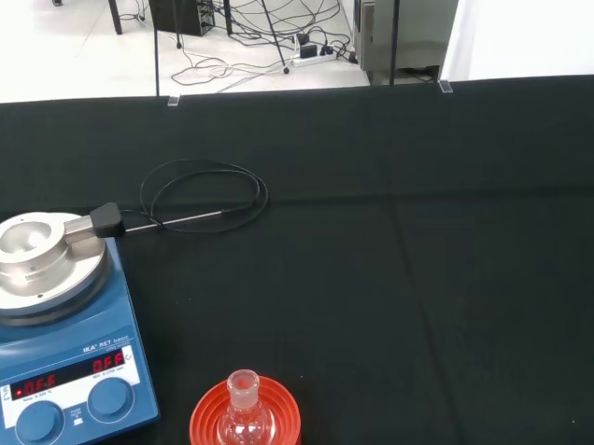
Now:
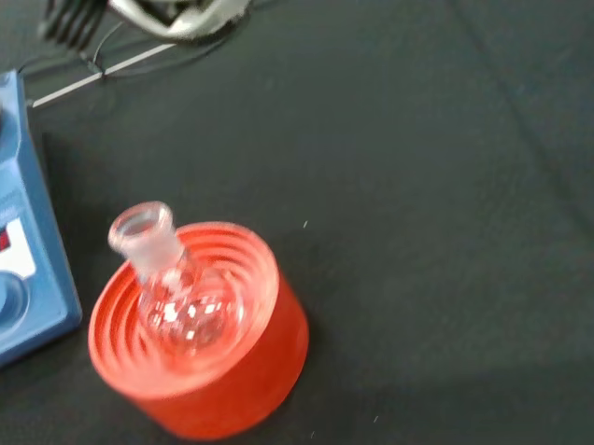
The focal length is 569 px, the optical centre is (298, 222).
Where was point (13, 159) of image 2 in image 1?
[126, 299]
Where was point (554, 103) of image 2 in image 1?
[447, 330]
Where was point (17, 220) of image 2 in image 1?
[129, 346]
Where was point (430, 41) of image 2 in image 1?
[383, 266]
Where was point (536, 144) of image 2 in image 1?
[434, 355]
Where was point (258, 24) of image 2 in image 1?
[273, 217]
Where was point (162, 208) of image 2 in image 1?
[253, 376]
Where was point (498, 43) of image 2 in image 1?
[422, 280]
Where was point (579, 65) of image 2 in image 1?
[463, 309]
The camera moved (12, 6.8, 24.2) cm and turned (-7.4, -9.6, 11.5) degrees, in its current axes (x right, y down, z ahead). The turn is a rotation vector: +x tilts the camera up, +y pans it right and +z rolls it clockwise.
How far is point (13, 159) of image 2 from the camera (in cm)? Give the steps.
Match in image 1: (126, 299)
Lens distortion: small
Without the rotation = (126, 299) rotated by (7.4, 9.6, -11.5) degrees = (237, 246)
Parallax in x = 237 - 13 = 224 px
Pixels from centre = 237 - 298 = -61 px
Depth = (focal length * move right - pixels from centre * move ahead) / parallax = (569 * 12 - (-61) * 24.2) / 224 = (6828 - (-1476.2)) / 224 = 8304.2 / 224 = 37.1 cm
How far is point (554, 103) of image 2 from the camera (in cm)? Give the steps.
Match in image 1: (447, 330)
Lens distortion: small
Without the rotation = (447, 330) rotated by (7.4, 9.6, -11.5) degrees = (564, 217)
Parallax in y = 217 - 103 = 114 px
Pixels from centre = 217 - 222 = -5 px
Depth = (focal length * move down - pixels from centre * move ahead) / parallax = (569 * 6.8 - (-5) * 24.2) / 114 = (3869.2 - (-121)) / 114 = 3990.2 / 114 = 35.0 cm
